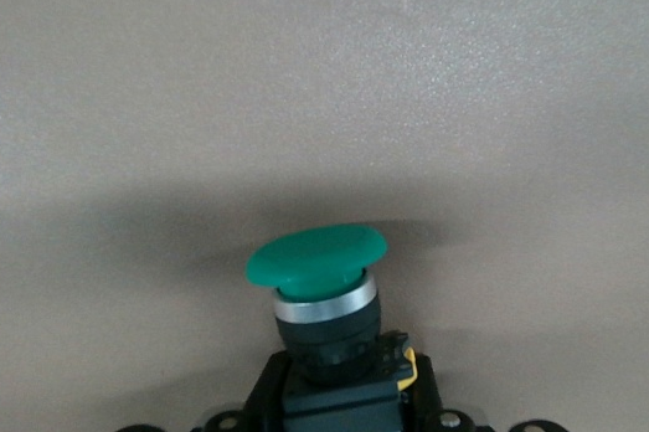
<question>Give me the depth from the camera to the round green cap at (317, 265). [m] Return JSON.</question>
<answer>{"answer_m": 0.128}</answer>
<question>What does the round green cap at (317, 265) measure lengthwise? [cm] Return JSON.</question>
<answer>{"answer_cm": 3.8}</answer>
